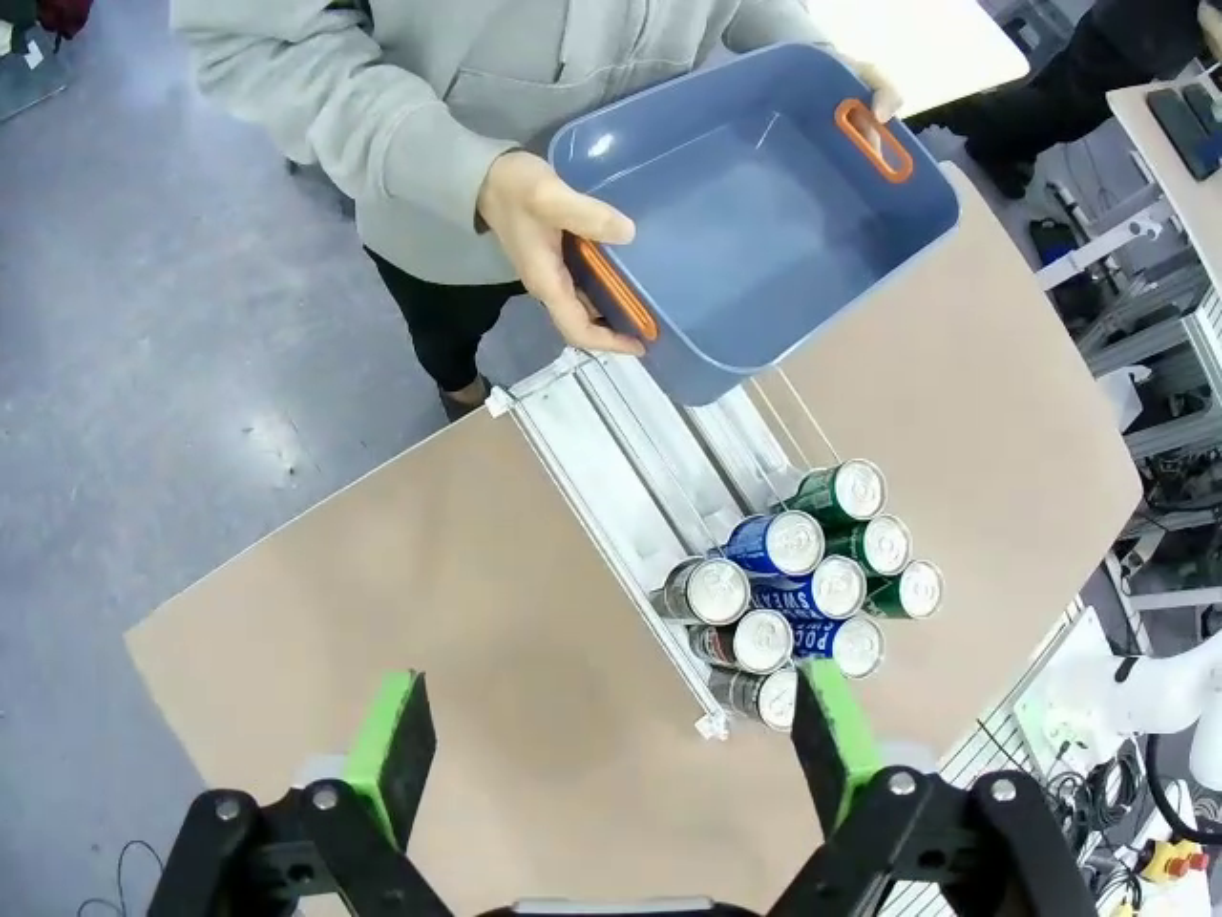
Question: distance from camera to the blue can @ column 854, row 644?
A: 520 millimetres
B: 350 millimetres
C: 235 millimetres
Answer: A

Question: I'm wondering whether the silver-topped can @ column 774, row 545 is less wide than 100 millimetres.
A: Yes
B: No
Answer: A

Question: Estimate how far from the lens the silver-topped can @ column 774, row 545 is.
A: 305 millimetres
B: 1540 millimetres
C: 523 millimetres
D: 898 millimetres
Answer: C

